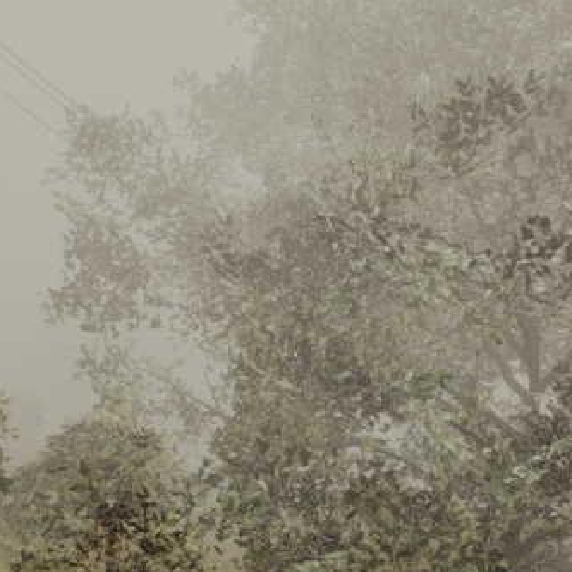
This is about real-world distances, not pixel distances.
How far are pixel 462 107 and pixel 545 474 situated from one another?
13.6 ft

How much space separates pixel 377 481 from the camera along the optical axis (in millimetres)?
8254

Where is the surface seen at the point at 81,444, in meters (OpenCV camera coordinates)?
(-3.98, 3.13, 10.53)

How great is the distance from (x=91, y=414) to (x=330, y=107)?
14.7 m

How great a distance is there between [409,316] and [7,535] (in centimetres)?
905

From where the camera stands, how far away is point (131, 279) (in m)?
12.4

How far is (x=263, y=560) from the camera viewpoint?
24.6ft

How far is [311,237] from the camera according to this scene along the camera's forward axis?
26.3ft

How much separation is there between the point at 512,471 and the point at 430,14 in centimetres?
736

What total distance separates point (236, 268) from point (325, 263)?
152 cm

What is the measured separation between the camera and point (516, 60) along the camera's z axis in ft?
30.9

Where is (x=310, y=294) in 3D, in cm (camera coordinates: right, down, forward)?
(32, 15, 727)

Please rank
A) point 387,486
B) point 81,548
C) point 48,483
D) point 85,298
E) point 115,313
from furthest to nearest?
1. point 115,313
2. point 85,298
3. point 48,483
4. point 387,486
5. point 81,548

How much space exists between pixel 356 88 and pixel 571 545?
9077 millimetres

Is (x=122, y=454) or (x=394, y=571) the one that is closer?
(x=394, y=571)

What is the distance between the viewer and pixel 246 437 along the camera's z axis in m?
9.11

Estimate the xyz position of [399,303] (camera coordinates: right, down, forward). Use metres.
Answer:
(2.28, 0.40, 10.96)

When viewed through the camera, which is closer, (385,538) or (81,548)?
(81,548)

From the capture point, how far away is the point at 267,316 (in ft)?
27.6

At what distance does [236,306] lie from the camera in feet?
32.6

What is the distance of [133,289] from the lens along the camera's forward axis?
12111mm

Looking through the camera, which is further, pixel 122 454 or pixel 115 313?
pixel 115 313

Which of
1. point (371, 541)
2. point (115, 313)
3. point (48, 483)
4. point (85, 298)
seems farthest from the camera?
point (115, 313)
